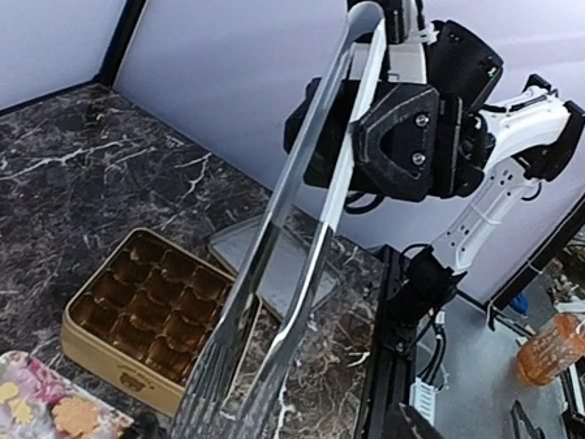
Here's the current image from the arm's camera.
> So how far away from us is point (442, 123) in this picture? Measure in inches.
approximately 10.3 in
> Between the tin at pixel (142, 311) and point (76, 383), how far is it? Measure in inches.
approximately 4.1 in
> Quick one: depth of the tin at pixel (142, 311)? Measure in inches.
approximately 17.5 in
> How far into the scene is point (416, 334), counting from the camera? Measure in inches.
approximately 28.8 in
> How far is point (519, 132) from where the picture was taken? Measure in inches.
approximately 16.5 in
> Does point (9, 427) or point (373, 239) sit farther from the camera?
point (373, 239)
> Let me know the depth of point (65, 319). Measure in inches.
approximately 15.1 in
